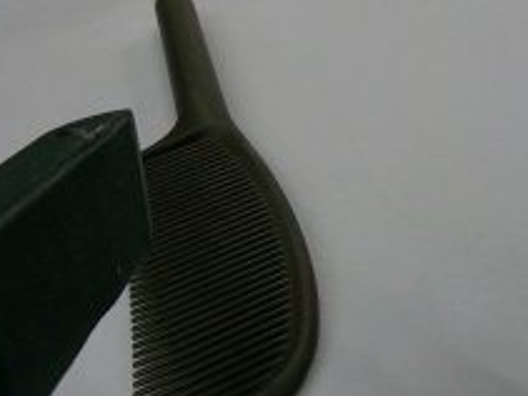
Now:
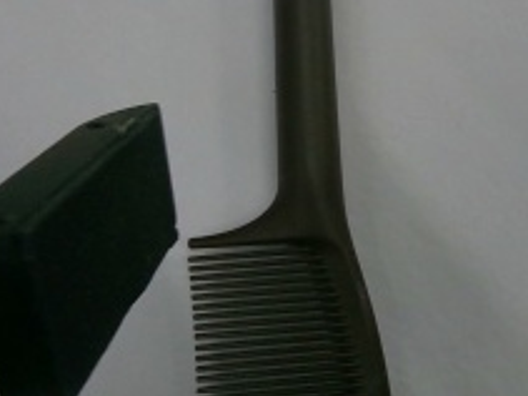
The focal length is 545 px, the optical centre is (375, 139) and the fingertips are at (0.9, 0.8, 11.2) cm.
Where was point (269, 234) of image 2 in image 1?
[175, 138]
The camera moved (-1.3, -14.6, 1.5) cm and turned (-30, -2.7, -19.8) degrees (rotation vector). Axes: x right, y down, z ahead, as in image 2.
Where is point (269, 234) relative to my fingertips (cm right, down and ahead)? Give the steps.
In image 1: (175, 138)
Lens distortion: small
Corrected for the turn = (175, 138) rotated by (30, 2.7, 19.8) degrees = (238, -250)
Parallax in y = -250 - 234 = -484 px
Pixels from centre = -250 - 139 = -389 px
Depth = (focal length * move down - pixels from centre * move ahead) / parallax = (545 * (-14.6) - (-389) * 1.5) / (-484) = (-7957 - (-583.5)) / (-484) = -7373.5 / (-484) = 15.2 cm
Right of the camera = (x - centre x) * depth / focal length = (269 - 375) * 15.2 / 545 = -3.0 cm
Down from the camera = (y - centre y) * depth / focal length = (234 - 139) * 15.2 / 545 = 2.6 cm
From the fingertips = (right, down, depth) - fingertips = (-3.0, 2.6, 15.2) - (0.9, 0.8, 11.2) = (-3.9, 1.8, 4.0) cm
Between the fingers? no
